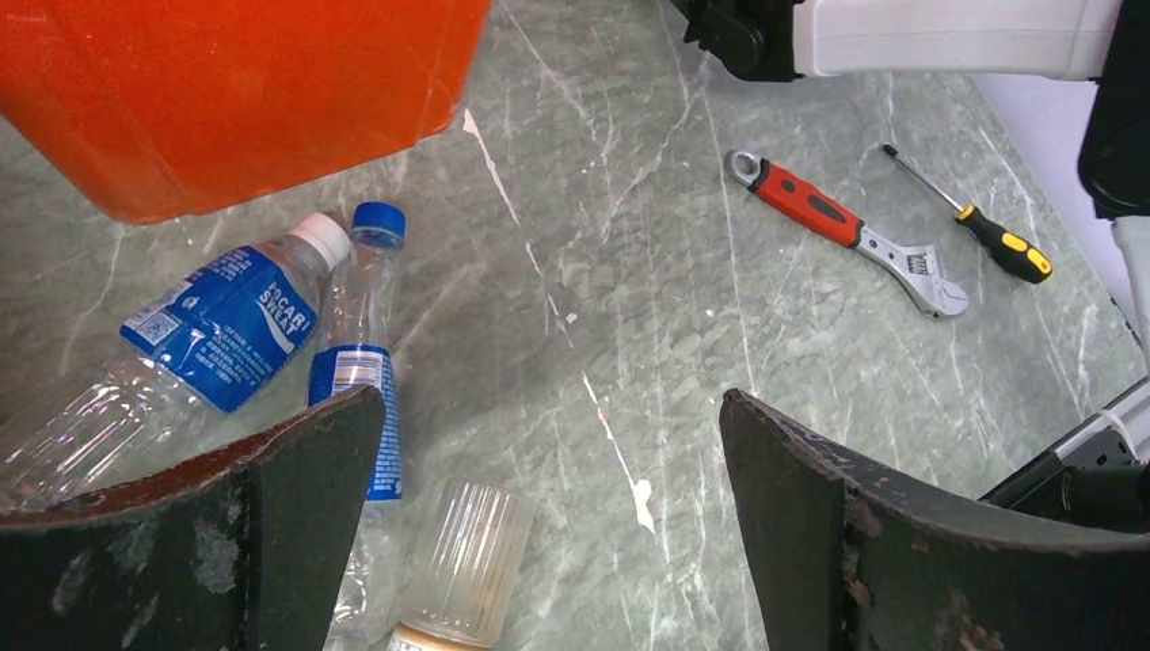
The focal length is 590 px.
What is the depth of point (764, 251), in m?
0.484
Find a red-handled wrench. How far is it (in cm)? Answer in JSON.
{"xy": [940, 299], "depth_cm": 51.4}
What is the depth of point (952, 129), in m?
0.625
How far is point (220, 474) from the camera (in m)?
0.086
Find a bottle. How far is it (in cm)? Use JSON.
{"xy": [209, 339], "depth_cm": 27.8}
